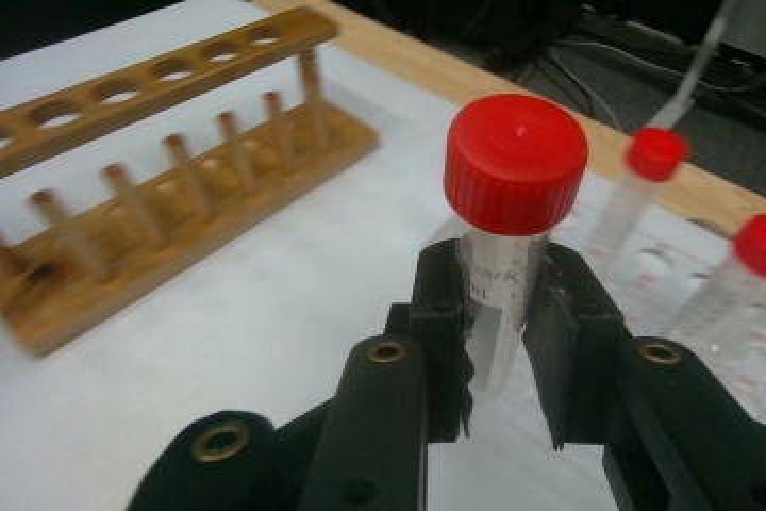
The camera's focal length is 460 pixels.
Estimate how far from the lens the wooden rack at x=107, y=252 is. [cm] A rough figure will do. 26 centimetres, roughly.
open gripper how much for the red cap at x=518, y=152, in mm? Somewhere near 16 millimetres.
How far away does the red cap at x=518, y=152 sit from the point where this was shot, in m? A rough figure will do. I'd say 0.05 metres.
